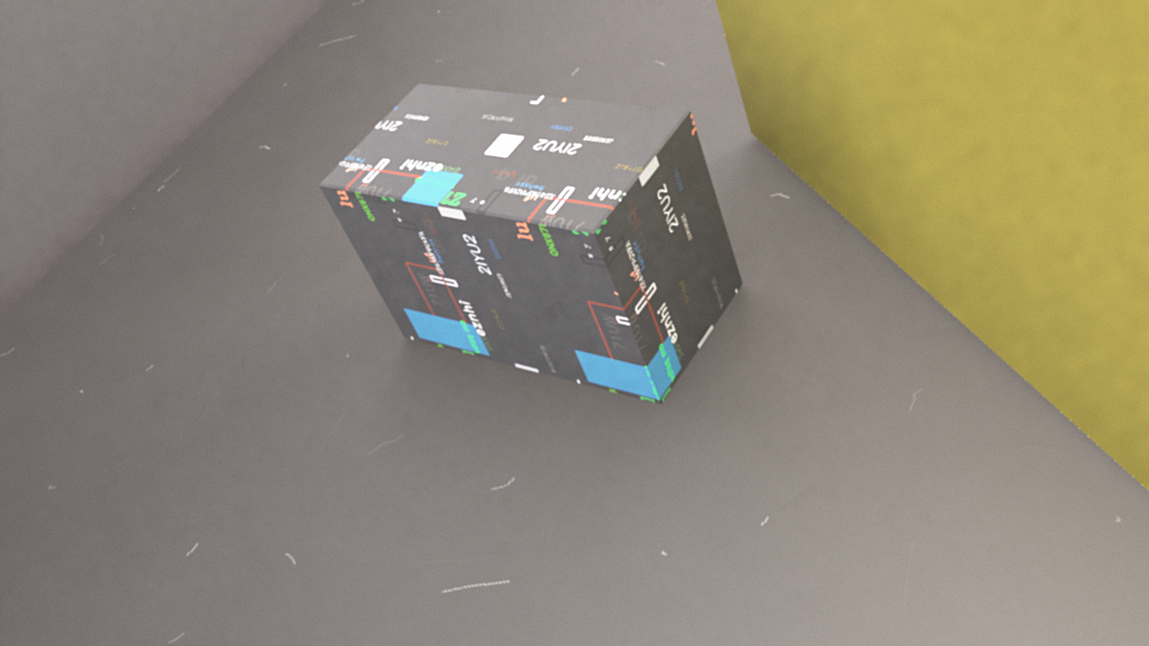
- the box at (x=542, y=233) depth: 39.3 centimetres
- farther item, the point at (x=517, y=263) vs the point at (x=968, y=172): the point at (x=517, y=263)
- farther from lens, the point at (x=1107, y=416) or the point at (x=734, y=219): the point at (x=734, y=219)
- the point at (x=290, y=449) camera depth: 47.2 centimetres
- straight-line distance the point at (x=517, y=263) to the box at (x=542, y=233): 2.4 centimetres
